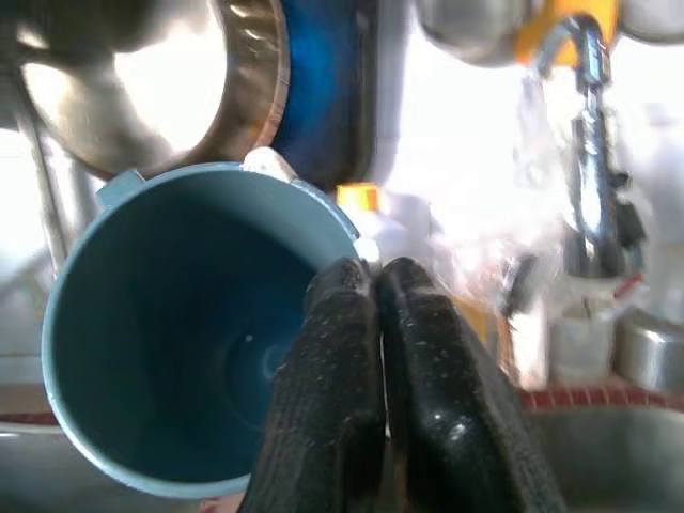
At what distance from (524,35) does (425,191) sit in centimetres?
18.5

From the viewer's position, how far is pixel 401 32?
45.4 centimetres

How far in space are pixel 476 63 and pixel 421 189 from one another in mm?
145

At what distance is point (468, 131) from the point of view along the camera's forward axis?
0.472m

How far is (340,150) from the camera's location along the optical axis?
43.7 centimetres

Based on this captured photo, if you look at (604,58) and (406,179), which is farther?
(406,179)

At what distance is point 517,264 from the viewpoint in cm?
40.9

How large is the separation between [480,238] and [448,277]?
0.212 feet

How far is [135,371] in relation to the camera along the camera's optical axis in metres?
0.124

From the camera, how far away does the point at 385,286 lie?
0.088 meters

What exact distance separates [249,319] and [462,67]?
1.314ft

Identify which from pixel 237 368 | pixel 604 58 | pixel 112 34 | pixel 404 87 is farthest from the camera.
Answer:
pixel 404 87

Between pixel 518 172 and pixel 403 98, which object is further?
pixel 403 98

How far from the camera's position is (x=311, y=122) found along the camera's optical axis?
0.424m

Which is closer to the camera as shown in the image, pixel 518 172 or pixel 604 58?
pixel 604 58

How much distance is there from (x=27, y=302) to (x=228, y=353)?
47.7 cm

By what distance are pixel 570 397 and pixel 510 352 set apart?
0.261 feet

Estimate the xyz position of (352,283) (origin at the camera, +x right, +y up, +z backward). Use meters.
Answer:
(0.002, -0.006, -0.078)

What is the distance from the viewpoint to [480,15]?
398 millimetres

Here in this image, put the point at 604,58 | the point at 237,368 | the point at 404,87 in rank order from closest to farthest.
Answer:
the point at 237,368 → the point at 604,58 → the point at 404,87

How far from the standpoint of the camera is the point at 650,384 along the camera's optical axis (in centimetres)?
46.1

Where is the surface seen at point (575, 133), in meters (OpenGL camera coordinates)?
(0.161, 0.080, -0.297)

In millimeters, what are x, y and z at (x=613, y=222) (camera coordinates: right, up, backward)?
(184, 18, -291)
